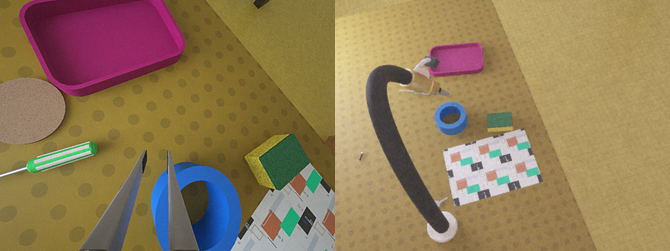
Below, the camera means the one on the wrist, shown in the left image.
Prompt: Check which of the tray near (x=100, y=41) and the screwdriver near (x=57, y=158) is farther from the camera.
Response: Probably the tray.

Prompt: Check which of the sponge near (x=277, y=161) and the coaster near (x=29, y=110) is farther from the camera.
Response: Probably the sponge.

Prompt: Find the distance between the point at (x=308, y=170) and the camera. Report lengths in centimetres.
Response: It's roughly 25.7 centimetres from the lens.

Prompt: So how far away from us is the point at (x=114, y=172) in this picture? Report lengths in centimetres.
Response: The point at (x=114, y=172) sits about 18.0 centimetres away.

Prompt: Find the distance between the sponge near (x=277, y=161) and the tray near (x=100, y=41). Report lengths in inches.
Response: Roughly 13.9 inches.

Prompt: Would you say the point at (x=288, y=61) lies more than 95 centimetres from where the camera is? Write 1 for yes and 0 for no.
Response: 1

